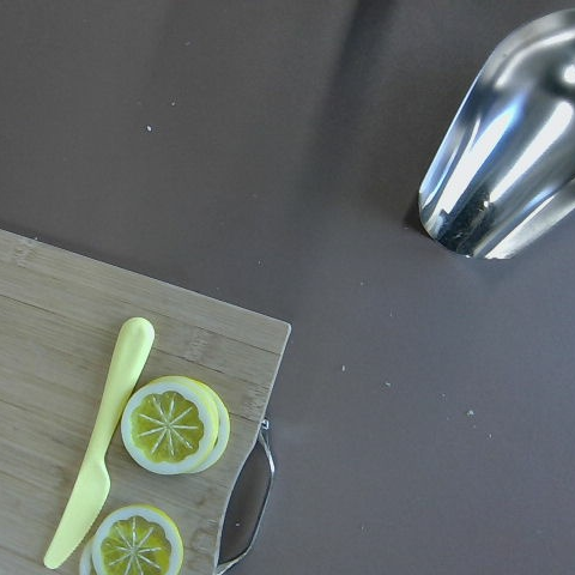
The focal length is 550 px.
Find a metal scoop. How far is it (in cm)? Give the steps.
Pixel: (509, 173)
Endpoints: (504, 40), (504, 258)
Span in the image = 258 - 40 = 218 px
Real span ~ 12.4 cm
Depth = focal length * real span / span in the image = 550 * 12.4 / 218 = 31.3 cm
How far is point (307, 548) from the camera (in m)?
0.353
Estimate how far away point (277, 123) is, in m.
0.367
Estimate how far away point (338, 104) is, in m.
0.361
